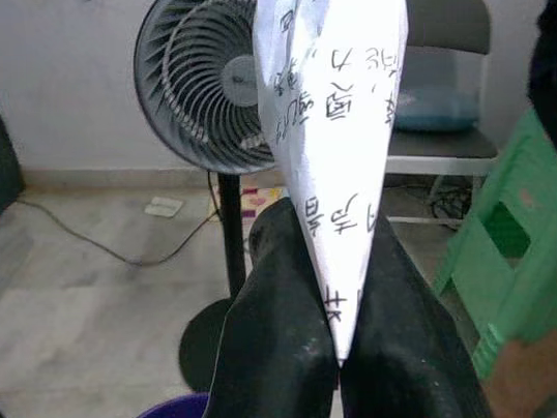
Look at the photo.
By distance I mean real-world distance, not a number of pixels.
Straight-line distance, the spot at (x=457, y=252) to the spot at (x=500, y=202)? about 178 millimetres
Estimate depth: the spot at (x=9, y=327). about 1028 millimetres
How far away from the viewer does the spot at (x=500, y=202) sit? about 877 millimetres
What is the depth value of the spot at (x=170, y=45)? about 478 millimetres
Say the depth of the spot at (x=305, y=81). about 69 millimetres
